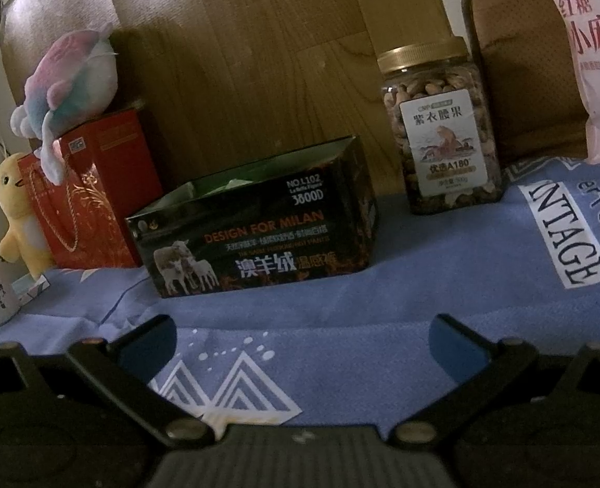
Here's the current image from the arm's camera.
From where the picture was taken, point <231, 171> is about 15.9 in away.
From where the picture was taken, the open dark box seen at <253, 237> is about 11.5 in away.
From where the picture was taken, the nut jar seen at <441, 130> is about 12.0 in away.
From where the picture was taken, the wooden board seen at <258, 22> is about 15.6 in away.
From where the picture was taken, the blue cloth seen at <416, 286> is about 9.4 in away.
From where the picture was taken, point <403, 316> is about 8.4 in away.
